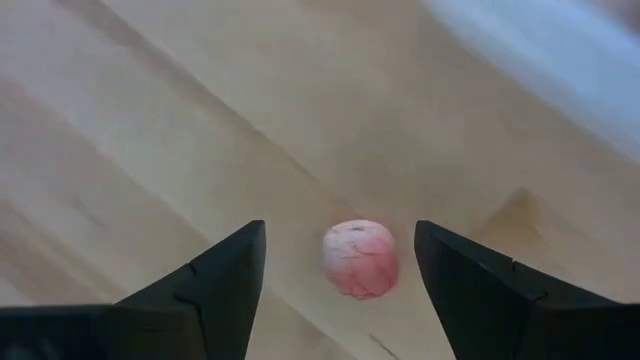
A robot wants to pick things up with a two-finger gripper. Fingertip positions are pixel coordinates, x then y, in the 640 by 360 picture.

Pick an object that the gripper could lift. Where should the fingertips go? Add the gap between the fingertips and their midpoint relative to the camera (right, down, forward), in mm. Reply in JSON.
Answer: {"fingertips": [[294, 244], [430, 254]], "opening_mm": 47, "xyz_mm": [15, 24, 113]}

